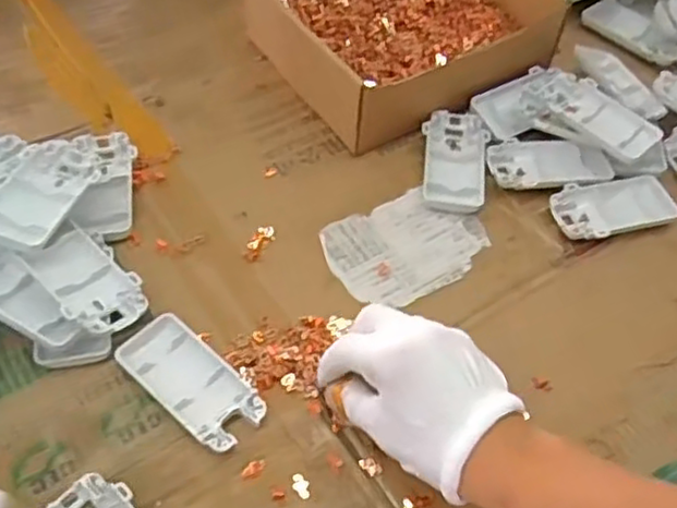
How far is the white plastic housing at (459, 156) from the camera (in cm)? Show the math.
Endpoints: (456, 113), (456, 213)
Real span ≈ 7.9 cm
Span in the image = 213 - 113 = 100 px
Focal length ≈ 740 px
Depth = focal length × real span / span in the image = 740 × 7.9 / 100 = 58.5 cm
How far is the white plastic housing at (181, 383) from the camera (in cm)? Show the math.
Endpoints: (128, 339), (236, 444)
Real span ≈ 9.4 cm
Span in the image = √((236 - 128)² + (444 - 339)²) = 151 px
Depth = focal length × real span / span in the image = 740 × 9.4 / 151 = 46.1 cm
